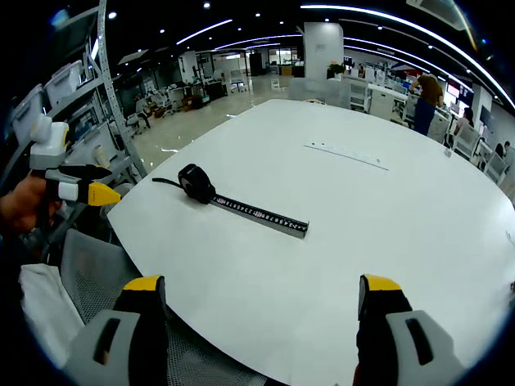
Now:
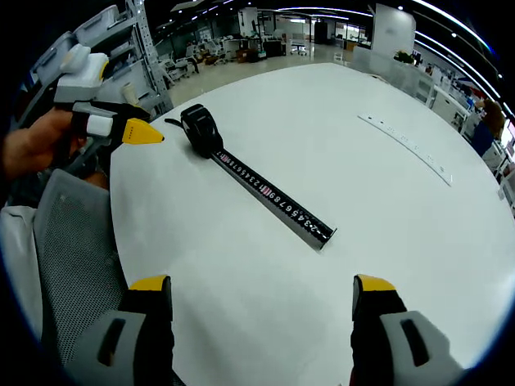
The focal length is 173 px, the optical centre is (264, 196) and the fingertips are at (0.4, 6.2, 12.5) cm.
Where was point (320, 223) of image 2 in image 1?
[298, 222]
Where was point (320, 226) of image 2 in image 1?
[299, 224]
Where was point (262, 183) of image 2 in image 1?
[254, 210]
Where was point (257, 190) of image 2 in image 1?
[252, 215]
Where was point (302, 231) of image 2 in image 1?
[288, 230]
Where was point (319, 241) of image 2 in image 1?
[302, 232]
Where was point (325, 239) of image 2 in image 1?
[304, 230]
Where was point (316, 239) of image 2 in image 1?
[300, 231]
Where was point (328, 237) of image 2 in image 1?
[306, 228]
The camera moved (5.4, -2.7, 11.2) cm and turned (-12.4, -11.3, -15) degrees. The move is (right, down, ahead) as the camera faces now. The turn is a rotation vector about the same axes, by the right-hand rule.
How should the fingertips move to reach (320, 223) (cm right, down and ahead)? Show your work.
Match in image 1: (298, 222)
Lens distortion: small
Without the rotation = (298, 222) rotated by (12.4, 11.3, 15) degrees = (331, 198)
Disparity in y = 198 - 223 = -25 px
Pixels from centre = 198 - 196 = 2 px
Depth = (focal length · move down - pixels from centre · move ahead) / disparity = (173 · (-2.7) - 2 · 11.2) / (-25) = (-467.1 - 22.4) / (-25) = -489.5 / (-25) = 19.6 cm
Right of the camera ≈ 6.6 cm
Down from the camera ≈ 3.2 cm
From the fingertips = (right, down, depth) - fingertips = (6.6, 3.2, 19.6) - (0.4, 6.2, 12.5) = (6.2, -3.0, 7.1) cm
Between the fingers? no
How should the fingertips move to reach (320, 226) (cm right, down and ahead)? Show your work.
Match in image 1: (299, 224)
Lens distortion: small
Without the rotation = (299, 224) rotated by (12.4, 11.3, 15) degrees = (331, 200)
Disparity in y = 200 - 226 = -26 px
Pixels from centre = 200 - 196 = 4 px
Depth = (focal length · move down - pixels from centre · move ahead) / disparity = (173 · (-2.7) - 4 · 11.2) / (-26) = (-467.1 - 44.8) / (-26) = -511.9 / (-26) = 19.7 cm
Right of the camera ≈ 6.7 cm
Down from the camera ≈ 3.6 cm
From the fingertips = (right, down, depth) - fingertips = (6.7, 3.6, 19.7) - (0.4, 6.2, 12.5) = (6.3, -2.6, 7.2) cm
Between the fingers? no
